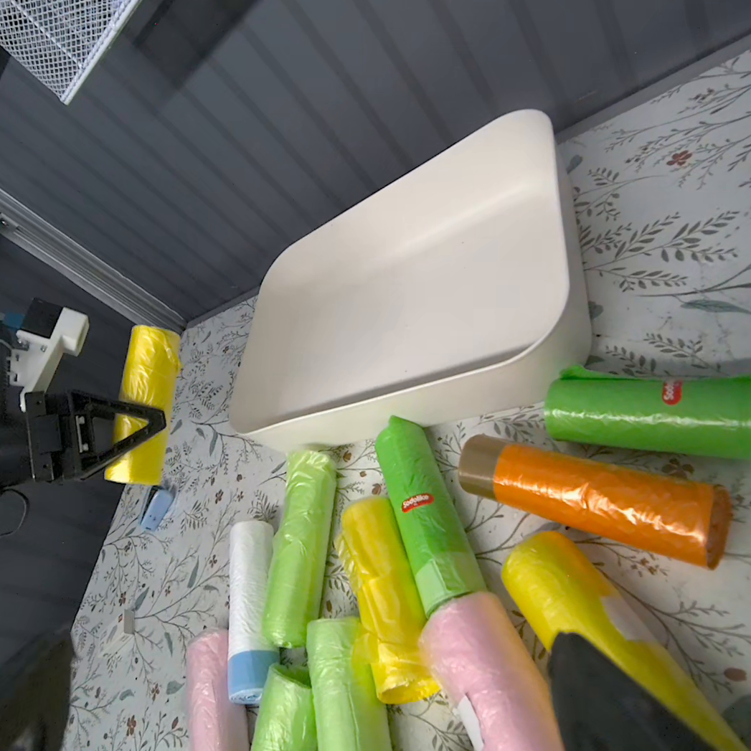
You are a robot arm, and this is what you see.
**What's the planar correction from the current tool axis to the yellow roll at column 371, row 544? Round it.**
Right 4 cm, down 18 cm

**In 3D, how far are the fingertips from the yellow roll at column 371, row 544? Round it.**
Approx. 28 cm

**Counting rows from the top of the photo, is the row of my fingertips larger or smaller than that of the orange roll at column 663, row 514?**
Larger

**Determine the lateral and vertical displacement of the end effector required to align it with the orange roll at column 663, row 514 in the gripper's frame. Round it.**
Right 18 cm, down 8 cm

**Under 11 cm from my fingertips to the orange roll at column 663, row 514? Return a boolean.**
False

